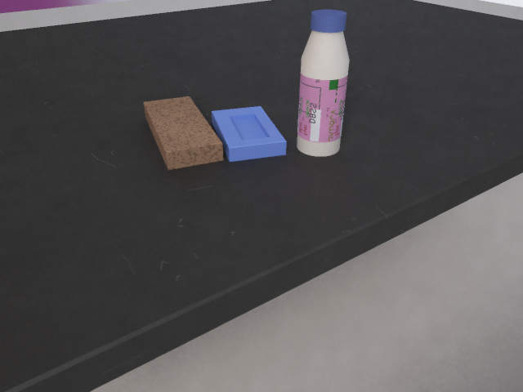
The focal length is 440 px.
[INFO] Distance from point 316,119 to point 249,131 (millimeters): 78
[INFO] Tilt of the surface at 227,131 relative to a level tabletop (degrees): 1
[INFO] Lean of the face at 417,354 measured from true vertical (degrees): 90
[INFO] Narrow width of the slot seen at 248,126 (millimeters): 28
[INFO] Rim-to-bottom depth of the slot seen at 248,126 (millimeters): 6
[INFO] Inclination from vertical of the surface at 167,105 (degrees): 90
